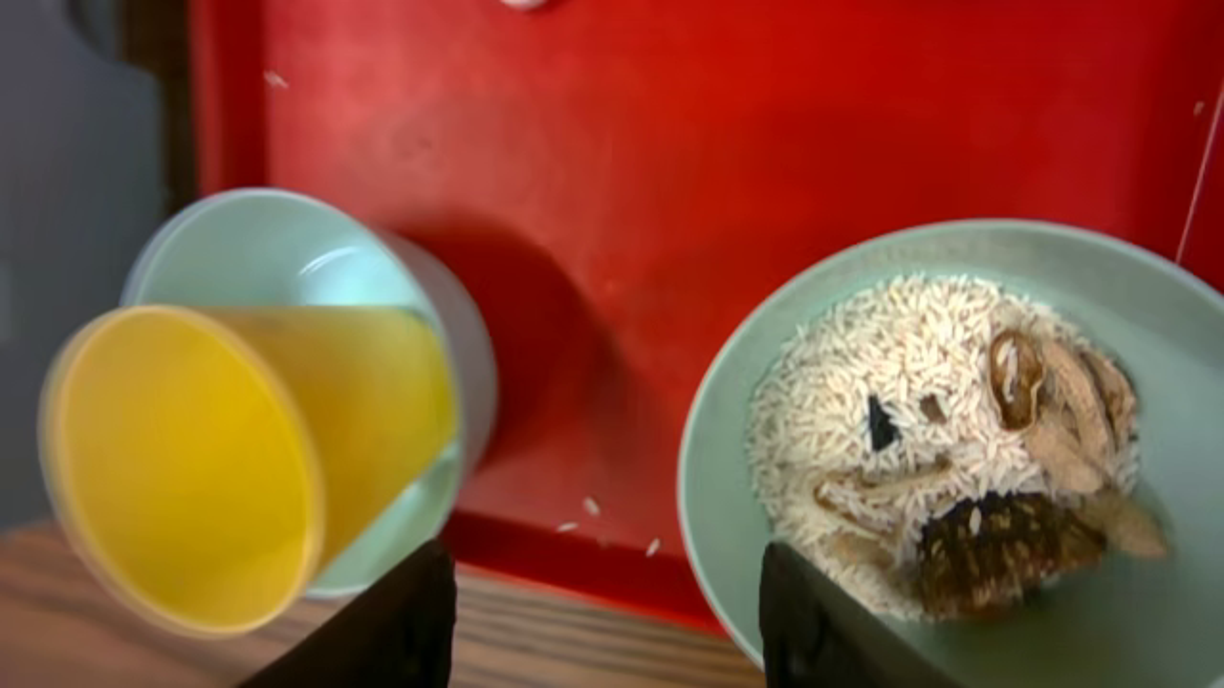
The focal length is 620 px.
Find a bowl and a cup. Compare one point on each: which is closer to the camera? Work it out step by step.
Bowl: at (1123, 627), depth ≈ 14.8 cm
Cup: at (243, 423), depth ≈ 16.8 cm
Depths: 14.8 < 16.8
Closer to the camera: bowl
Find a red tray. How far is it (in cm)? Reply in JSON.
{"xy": [632, 153], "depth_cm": 18.7}
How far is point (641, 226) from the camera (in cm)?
19.0
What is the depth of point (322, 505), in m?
0.13
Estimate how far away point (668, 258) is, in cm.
18.9
